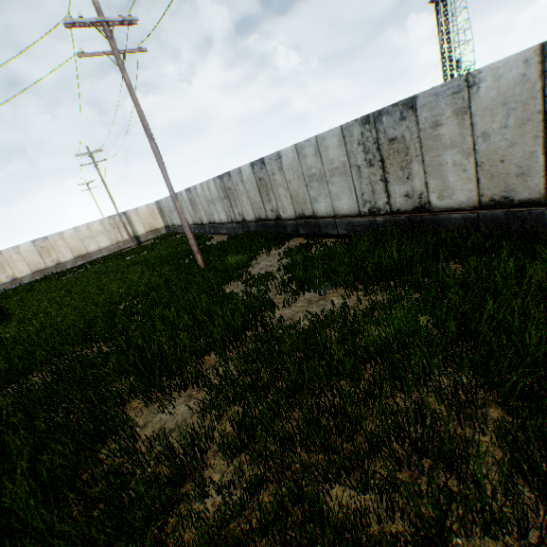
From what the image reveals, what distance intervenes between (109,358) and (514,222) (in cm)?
1002

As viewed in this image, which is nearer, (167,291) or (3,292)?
(167,291)

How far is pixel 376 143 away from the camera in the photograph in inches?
342

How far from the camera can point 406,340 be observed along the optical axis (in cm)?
473

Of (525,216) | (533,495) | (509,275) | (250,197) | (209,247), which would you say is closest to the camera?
(533,495)

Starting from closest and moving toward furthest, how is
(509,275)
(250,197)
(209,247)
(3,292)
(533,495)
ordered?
(533,495), (509,275), (250,197), (209,247), (3,292)

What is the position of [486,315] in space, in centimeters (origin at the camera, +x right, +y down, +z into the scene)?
(314, 62, 446)

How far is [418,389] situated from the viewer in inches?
152

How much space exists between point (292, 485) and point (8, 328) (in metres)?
13.9

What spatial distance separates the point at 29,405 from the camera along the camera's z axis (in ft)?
20.0

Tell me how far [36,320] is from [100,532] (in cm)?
1225

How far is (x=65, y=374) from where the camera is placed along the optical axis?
7.22 metres

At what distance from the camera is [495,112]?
6.21m

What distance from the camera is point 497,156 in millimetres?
6505

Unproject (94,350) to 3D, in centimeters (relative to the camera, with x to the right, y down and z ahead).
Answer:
(-499, 214, 845)

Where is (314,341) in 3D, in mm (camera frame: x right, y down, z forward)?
(750, 1228, 5520)

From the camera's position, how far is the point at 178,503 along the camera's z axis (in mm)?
3483

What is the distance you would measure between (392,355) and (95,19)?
44.1ft

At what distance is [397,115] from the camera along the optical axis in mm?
7874

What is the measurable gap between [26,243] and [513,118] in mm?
35818

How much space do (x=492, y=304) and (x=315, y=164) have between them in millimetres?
7913

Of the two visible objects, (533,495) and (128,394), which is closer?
(533,495)
